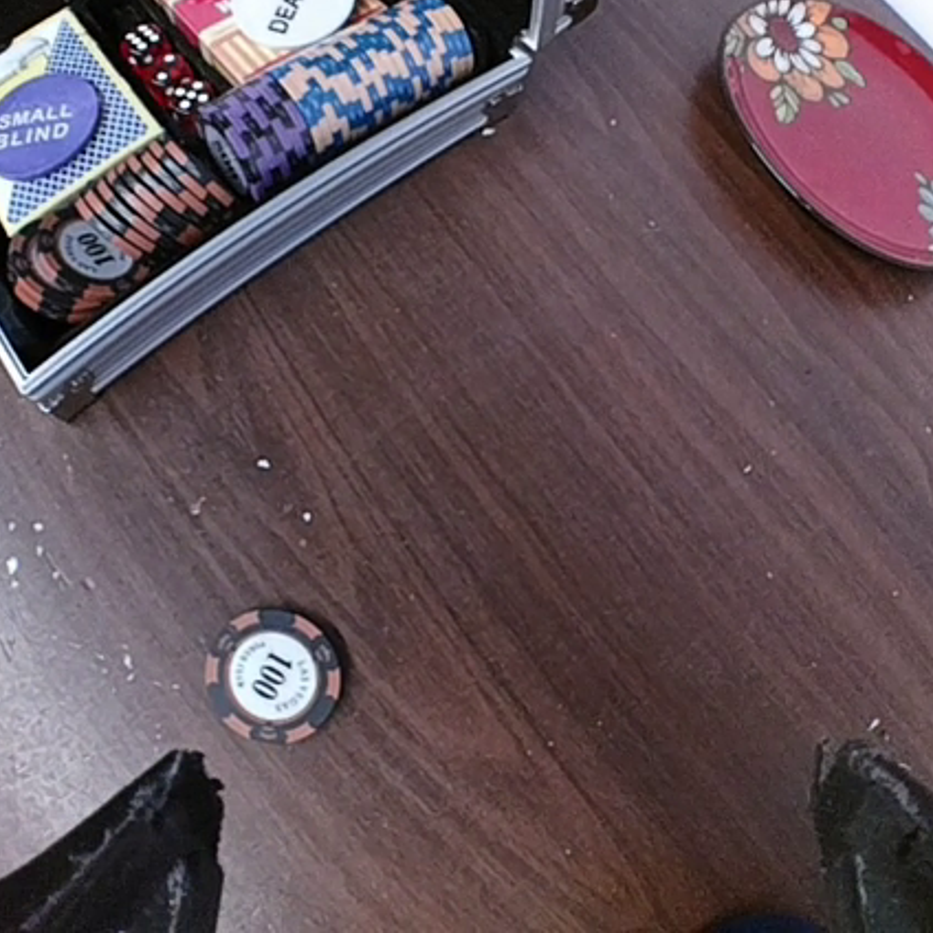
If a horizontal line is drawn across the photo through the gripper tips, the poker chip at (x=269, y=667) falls above it.
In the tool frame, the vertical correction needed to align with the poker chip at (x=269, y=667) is 0.063 meters down.
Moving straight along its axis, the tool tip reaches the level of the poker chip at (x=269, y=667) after 0.088 meters.
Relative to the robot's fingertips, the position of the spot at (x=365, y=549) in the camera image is higher.
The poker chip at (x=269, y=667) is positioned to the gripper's left.
